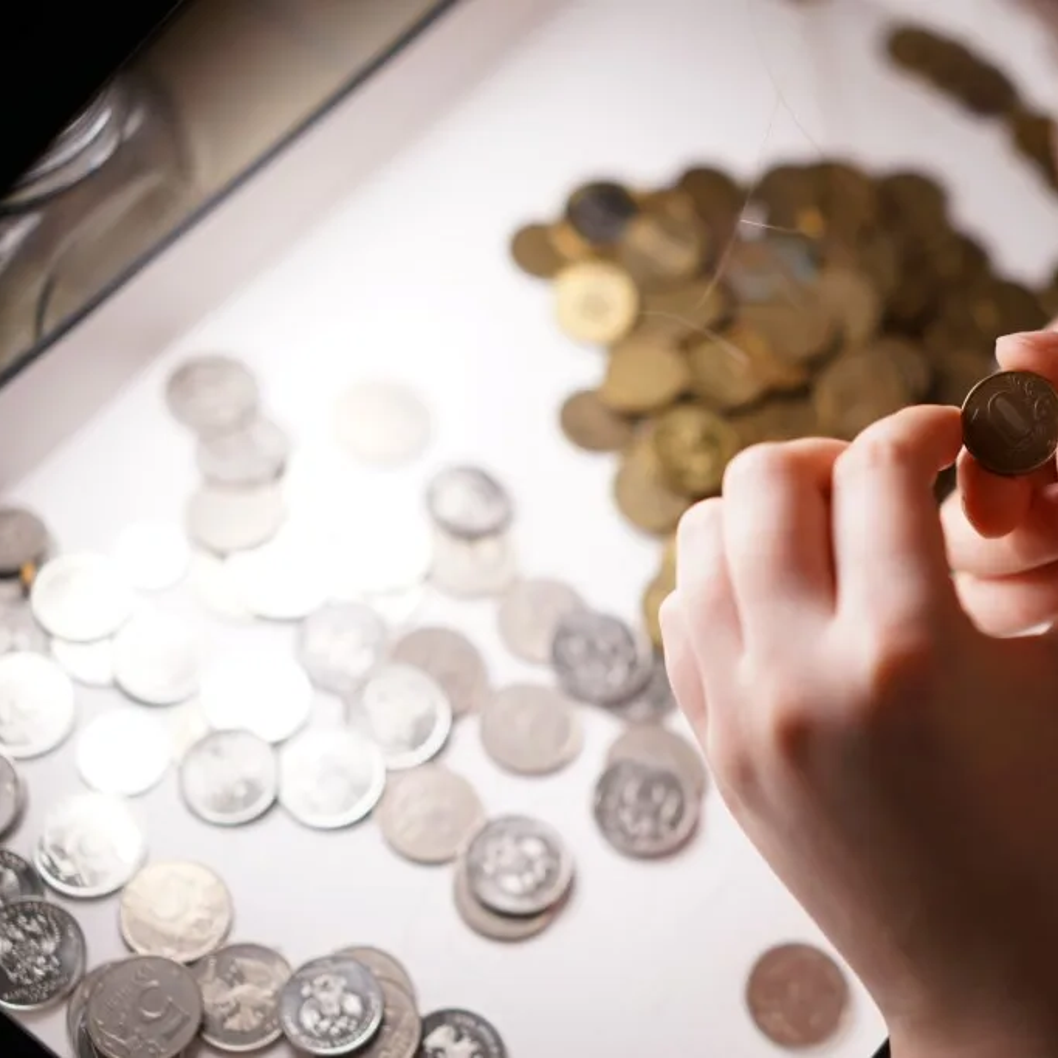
From the lens, the coin at (175,911) is about 39.1 centimeters away.
The camera sees the copper-colored coin at (1013,422) at a depth of 35.0 centimeters.
The actual distance between the scattered silver coin at (28,954) and the copper-colored coin at (1013,422) is close to 21.7 centimeters.
Looking through the camera, the scattered silver coin at (28,954) is about 37.8 centimeters away.
In camera coordinates, the point at (1037,897) has a depth of 32.1 centimeters.
Measured from the camera, the point at (295,332) is 45.9 centimeters away.
Looking through the camera, the point at (400,897) is about 40.1 centimeters away.
The range from the camera to the point at (973,355) is 49.1 centimeters.
